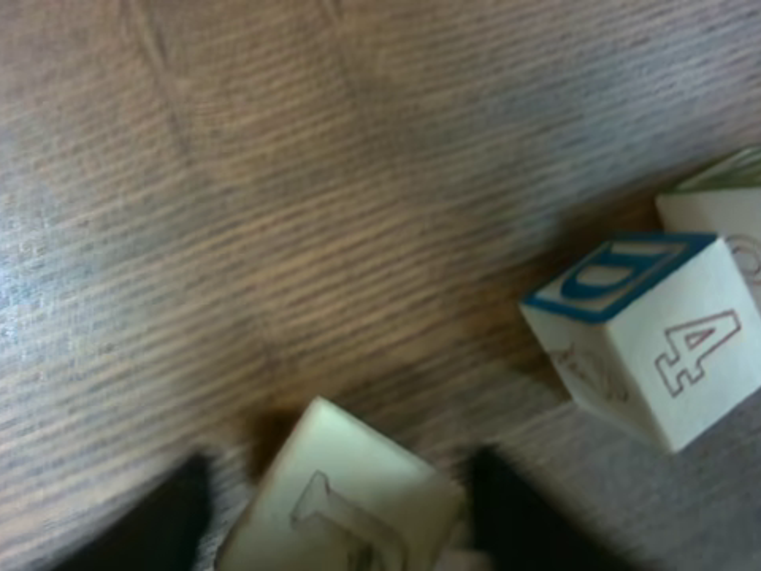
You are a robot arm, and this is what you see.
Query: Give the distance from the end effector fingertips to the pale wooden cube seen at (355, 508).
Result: The fingertips are 0.9 cm from the pale wooden cube seen at (355, 508).
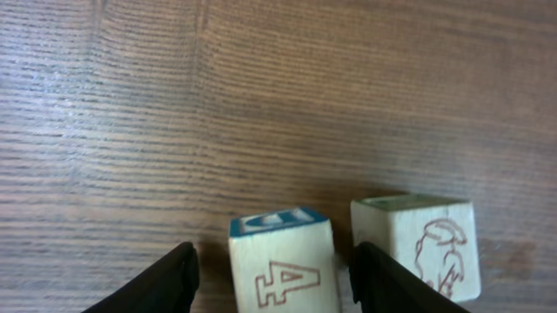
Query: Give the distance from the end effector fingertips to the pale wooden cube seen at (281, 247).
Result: The fingertips are 1.9 cm from the pale wooden cube seen at (281, 247).
